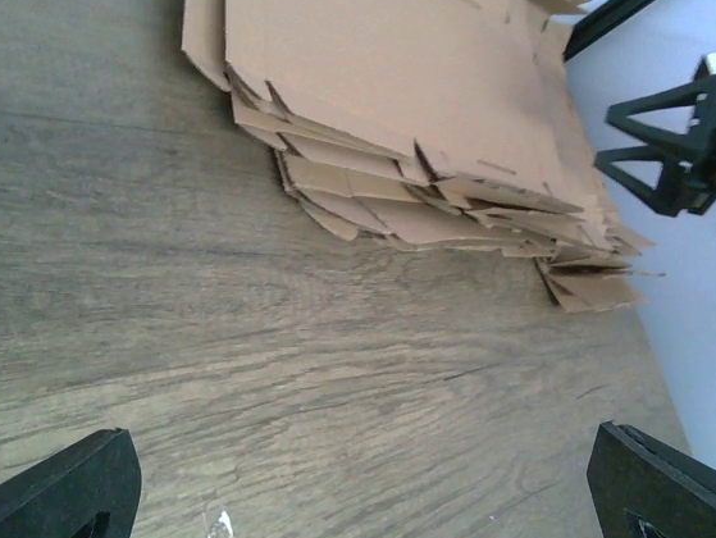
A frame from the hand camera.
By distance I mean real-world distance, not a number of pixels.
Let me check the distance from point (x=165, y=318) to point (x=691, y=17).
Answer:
Approximately 77 cm.
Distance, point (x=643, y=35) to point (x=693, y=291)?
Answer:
Around 37 cm.
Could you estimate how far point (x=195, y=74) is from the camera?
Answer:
The camera is 33 cm from point (x=195, y=74).
